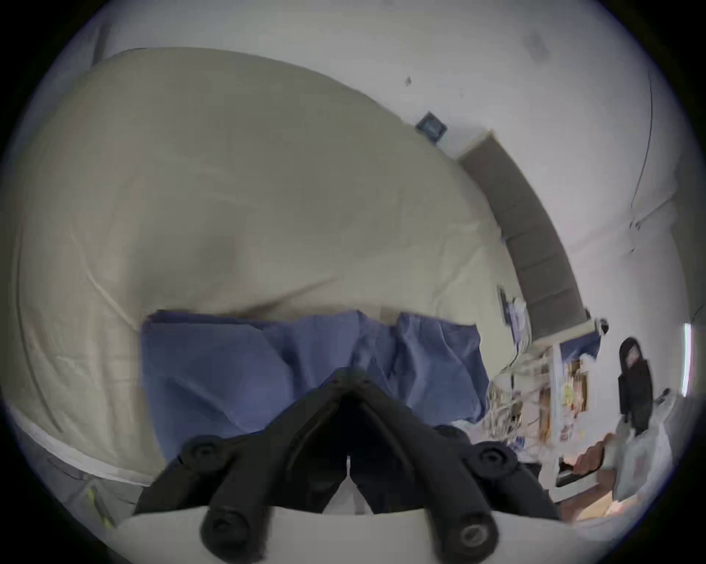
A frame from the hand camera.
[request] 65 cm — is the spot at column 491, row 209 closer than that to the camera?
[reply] No
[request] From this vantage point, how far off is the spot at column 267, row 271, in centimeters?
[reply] 20.1 cm
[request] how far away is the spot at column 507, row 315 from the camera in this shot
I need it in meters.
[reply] 0.614 m
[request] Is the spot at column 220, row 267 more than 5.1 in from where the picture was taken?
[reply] Yes
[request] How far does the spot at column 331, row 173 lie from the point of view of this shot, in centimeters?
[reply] 32.4 cm
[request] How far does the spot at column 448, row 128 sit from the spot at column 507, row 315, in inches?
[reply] 40.6 in
